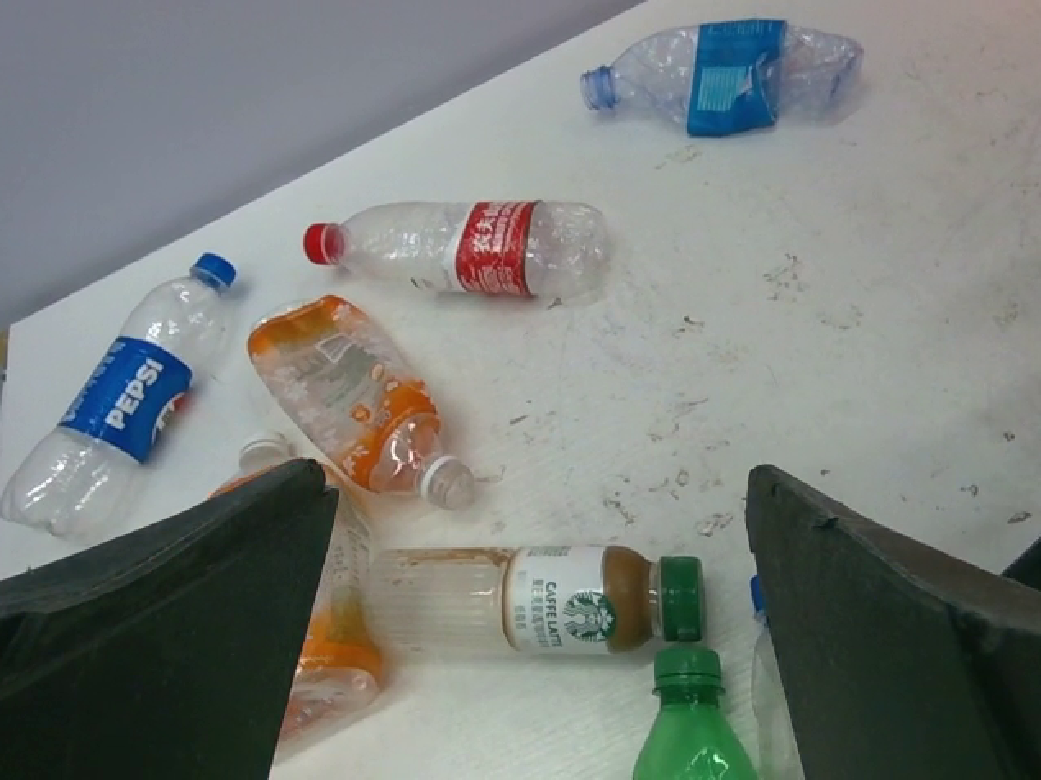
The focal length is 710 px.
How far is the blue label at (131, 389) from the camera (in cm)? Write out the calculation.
Actual size ≈ 7.4 cm
Edge pixels: (103, 440), (157, 346)
Size in pixels = √((157 - 103)² + (440 - 346)²) = 108 px
Depth = focal length · actual size / size in pixels = 710 · 7.4 / 108 = 48.6 cm
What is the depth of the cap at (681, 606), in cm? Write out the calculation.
Actual size ≈ 3.8 cm
Edge pixels: (681, 556), (681, 639)
Size in pixels = 639 - 556 = 83 px
Depth = focal length · actual size / size in pixels = 710 · 3.8 / 83 = 32.5 cm
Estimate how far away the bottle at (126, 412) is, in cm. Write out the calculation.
Actual size ≈ 22.9 cm
Edge pixels: (43, 527), (232, 267)
Size in pixels = √((232 - 43)² + (527 - 267)²) = 321 px
Depth = focal length · actual size / size in pixels = 710 · 22.9 / 321 = 50.7 cm
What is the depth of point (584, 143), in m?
0.572
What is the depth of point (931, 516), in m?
0.356
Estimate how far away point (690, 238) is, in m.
0.492
